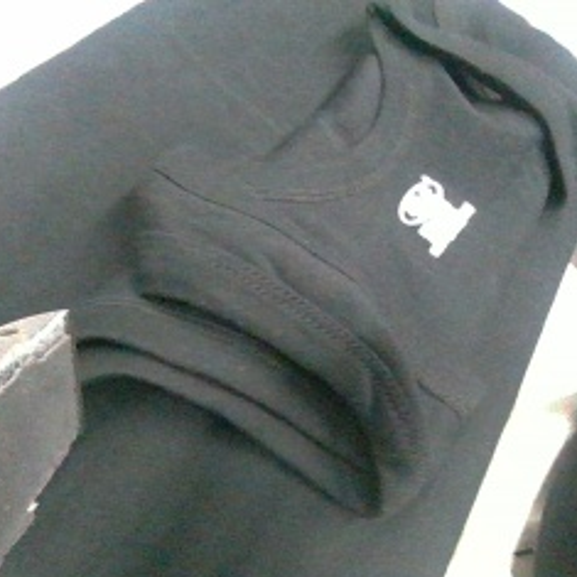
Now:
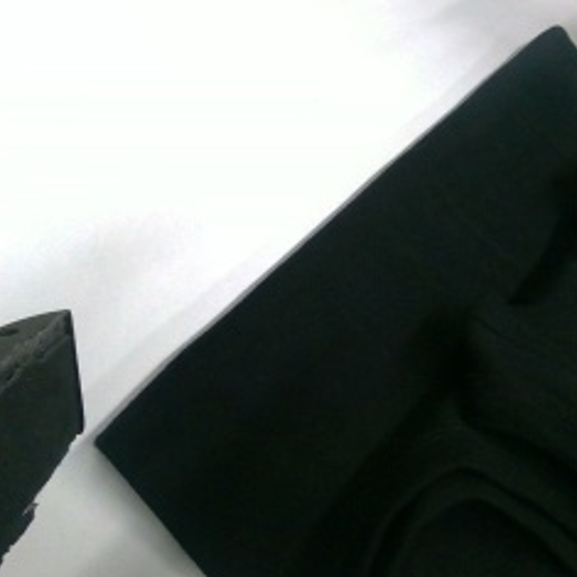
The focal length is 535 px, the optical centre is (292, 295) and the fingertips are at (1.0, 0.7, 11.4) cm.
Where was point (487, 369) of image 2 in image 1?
[157, 226]
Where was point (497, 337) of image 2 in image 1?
[181, 191]
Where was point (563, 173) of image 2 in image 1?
[353, 26]
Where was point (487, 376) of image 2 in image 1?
[153, 234]
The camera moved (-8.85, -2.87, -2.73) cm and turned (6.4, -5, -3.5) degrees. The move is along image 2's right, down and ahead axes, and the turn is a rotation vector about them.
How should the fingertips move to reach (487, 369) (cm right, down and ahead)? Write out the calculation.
Same point in image 1: (157, 226)
Lens distortion: small
With the camera's turn undone = (157, 226) rotated by (-6.4, 5, 3.5) degrees = (209, 280)
Shift in x = 209 − 487 = -278 px
Pixels from centre = 209 − 292 = -83 px
Depth = (focal length × move right − pixels from centre × move ahead) / shift = (535 × (-8.85) − (-83) × (-2.73)) / (-278) = (-4734.75 − 226.59) / (-278) = -4961.34 / (-278) = 17.8 cm
Right of the camera = (x − centre x) × depth / focal length = (487 − 292) × 17.8 / 535 = 6.5 cm
Down from the camera = (y − centre y) × depth / focal length = (369 − 295) × 17.8 / 535 = 2.5 cm
Offset = (right, down, depth) − fingertips = (6.5, 2.5, 17.8) − (1.0, 0.7, 11.4) = (5.5, 1.8, 6.4) cm
Between the fingers? no
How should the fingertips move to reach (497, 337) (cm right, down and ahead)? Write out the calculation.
Same point in image 1: (181, 191)
Lens distortion: small
With the camera's turn undone = (181, 191) rotated by (-6.4, 5, 3.5) degrees = (235, 248)
Shift in x = 235 − 497 = -262 px
Pixels from centre = 235 − 292 = -57 px
Depth = (focal length × move right − pixels from centre × move ahead) / shift = (535 × (-8.85) − (-57) × (-2.73)) / (-262) = (-4734.75 − 155.61) / (-262) = -4890.36 / (-262) = 18.7 cm
Right of the camera = (x − centre x) × depth / focal length = (497 − 292) × 18.7 / 535 = 7.2 cm
Down from the camera = (y − centre y) × depth / focal length = (337 − 295) × 18.7 / 535 = 1.5 cm
Offset = (right, down, depth) − fingertips = (7.2, 1.5, 18.7) − (1.0, 0.7, 11.4) = (6.2, 0.8, 7.3) cm
Between the fingers? no
